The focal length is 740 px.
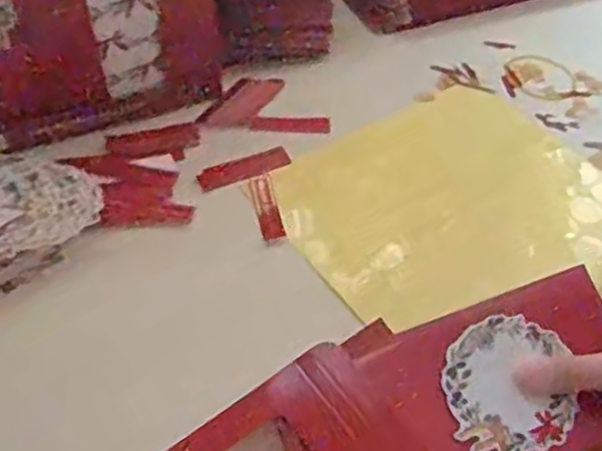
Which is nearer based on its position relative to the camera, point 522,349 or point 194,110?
point 522,349

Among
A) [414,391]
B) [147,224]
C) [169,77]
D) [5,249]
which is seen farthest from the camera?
[169,77]

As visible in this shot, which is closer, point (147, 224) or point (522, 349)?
point (522, 349)

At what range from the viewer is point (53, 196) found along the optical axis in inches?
18.69

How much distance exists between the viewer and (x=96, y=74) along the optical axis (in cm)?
52.1

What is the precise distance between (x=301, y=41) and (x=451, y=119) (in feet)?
0.454

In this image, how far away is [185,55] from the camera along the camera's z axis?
0.556 m

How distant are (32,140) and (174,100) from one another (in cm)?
9.8

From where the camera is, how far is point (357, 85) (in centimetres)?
61.2

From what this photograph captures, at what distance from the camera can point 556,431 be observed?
1.119ft

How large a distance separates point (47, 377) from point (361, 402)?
19.2 cm

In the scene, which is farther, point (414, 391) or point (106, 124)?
point (106, 124)

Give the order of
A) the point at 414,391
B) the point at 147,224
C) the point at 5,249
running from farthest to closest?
the point at 147,224 > the point at 5,249 > the point at 414,391

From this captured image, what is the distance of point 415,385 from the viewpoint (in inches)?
14.04

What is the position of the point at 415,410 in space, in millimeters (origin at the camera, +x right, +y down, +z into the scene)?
(56, 90, 351)

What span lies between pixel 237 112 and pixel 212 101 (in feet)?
0.068

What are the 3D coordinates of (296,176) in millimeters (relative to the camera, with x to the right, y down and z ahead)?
(-1, -34, 527)

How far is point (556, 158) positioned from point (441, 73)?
129 millimetres

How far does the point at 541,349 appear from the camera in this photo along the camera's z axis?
361 mm

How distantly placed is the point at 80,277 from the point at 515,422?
0.919 feet

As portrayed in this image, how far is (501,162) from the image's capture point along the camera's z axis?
550mm

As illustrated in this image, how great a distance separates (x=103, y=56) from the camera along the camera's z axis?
1.703ft

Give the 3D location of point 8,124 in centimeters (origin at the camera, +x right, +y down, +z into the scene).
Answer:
(-18.3, -6.4, 51.6)
